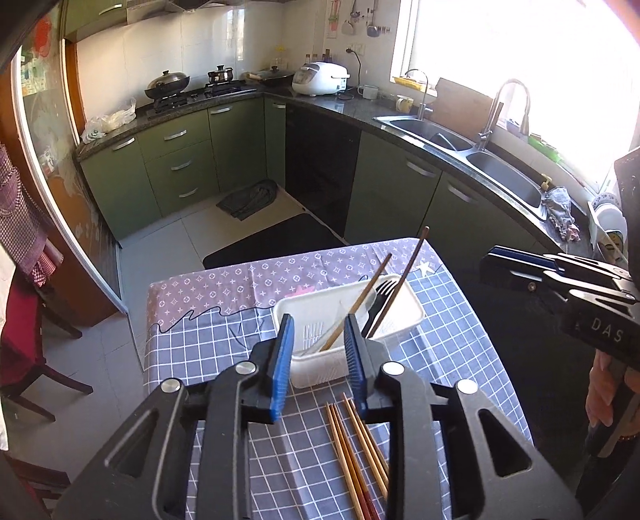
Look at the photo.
Tell me how far into the scene the spot at (504, 207) sits, measured from the camera. It's roughly 0.590 metres from the lens.
whats closer to the camera the spot at (168, 81) or the spot at (151, 225) The spot at (168, 81) is nearer.
Tell me if the spot at (521, 255) is nearer to the camera than 0.06 metres. no
What's the camera's distance to the spot at (324, 446)? 0.261 metres.
Measure how far the spot at (521, 255) and the spot at (230, 126) are from each other. Looks like 1.688 metres.
